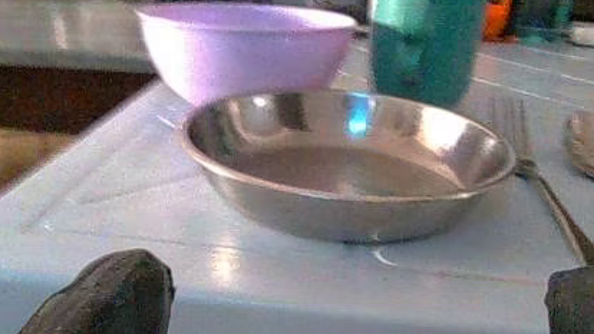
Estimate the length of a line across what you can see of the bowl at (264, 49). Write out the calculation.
Physical span ~ 12.2 cm
Endpoints: (150, 54), (347, 47)
Span in the image = sqrt((347 - 150)**2 + (54 - 47)**2) = 197 px
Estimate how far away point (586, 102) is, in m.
0.478
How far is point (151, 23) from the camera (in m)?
0.343
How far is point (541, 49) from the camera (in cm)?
71.5
